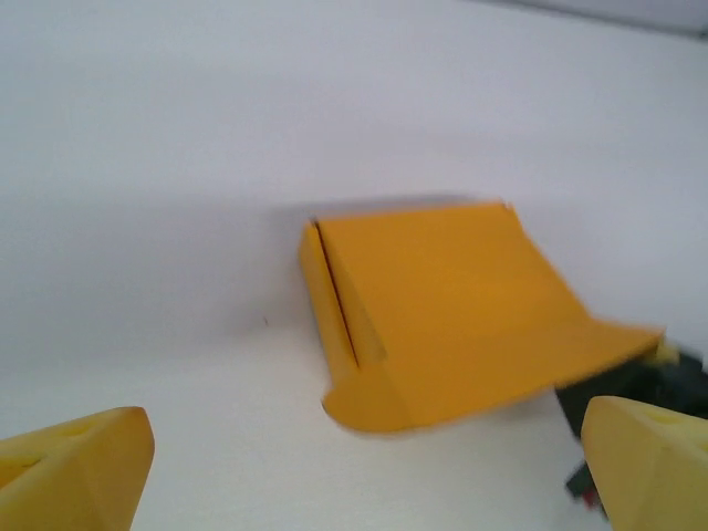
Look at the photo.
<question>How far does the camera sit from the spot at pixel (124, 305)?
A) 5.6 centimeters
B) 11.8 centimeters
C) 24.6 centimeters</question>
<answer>C</answer>
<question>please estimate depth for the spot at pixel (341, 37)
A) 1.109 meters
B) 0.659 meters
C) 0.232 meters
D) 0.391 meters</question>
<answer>D</answer>
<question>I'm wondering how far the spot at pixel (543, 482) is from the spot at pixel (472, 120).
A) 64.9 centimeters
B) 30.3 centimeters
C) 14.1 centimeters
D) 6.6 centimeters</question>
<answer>B</answer>
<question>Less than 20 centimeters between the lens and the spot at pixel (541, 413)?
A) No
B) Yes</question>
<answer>A</answer>
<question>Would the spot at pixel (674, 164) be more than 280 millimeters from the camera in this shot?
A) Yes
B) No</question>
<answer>A</answer>
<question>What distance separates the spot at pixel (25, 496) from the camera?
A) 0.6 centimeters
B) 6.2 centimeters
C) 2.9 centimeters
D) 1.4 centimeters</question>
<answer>B</answer>
